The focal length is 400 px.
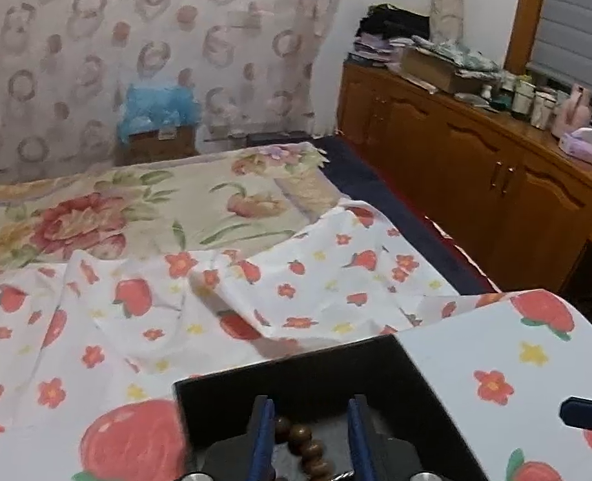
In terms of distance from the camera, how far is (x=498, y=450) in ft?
0.704

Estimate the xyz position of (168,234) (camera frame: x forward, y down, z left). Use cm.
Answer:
(89.6, -2.0, 29.7)

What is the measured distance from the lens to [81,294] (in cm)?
64.3

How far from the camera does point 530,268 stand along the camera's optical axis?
1.230 metres

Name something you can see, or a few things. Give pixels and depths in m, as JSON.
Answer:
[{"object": "box", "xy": [293, 379], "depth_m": 0.206}]

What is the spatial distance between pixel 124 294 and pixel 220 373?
0.552 m

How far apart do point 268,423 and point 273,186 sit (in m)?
1.053

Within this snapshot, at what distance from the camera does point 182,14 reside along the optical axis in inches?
62.44

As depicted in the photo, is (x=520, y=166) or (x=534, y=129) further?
(x=534, y=129)

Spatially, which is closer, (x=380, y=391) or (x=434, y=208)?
(x=380, y=391)

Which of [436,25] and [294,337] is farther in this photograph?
[436,25]

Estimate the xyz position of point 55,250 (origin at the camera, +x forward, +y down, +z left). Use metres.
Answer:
(0.808, 0.002, 0.562)

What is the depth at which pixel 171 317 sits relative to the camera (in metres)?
0.642

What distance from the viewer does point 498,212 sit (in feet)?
4.388

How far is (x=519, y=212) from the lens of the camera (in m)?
1.247

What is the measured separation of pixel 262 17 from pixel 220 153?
0.940 m

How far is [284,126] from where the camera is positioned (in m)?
2.054

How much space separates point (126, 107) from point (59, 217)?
0.990m
